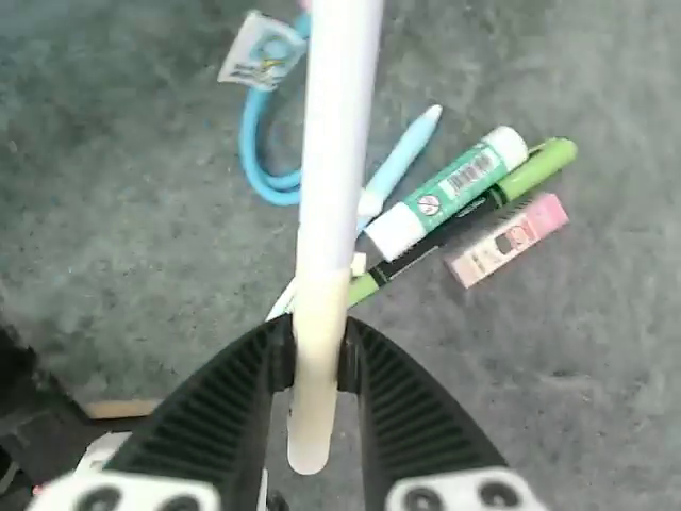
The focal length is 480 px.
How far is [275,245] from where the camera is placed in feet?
0.745

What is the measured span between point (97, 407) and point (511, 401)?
0.686 feet

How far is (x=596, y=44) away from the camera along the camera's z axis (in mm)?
229

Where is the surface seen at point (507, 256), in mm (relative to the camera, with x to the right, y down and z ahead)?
(74, 0, 229)

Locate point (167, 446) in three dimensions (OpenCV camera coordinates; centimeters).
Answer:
(-3.2, 3.3, 8.3)

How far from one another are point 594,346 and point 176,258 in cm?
22.0

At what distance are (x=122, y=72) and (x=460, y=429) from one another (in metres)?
0.197

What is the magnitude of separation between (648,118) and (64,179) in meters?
0.276

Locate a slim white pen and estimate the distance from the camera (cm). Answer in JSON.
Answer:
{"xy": [335, 160], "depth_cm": 10.2}

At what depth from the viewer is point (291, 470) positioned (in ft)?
0.811

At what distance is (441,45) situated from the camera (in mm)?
219

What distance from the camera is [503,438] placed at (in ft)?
0.859

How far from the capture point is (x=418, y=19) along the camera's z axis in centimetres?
21.6

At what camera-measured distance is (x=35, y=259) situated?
21.4 cm

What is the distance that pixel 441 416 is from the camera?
94mm

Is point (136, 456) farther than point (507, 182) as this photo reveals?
No

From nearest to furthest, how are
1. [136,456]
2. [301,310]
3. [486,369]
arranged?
[136,456] → [301,310] → [486,369]

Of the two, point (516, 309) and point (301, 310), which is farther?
point (516, 309)
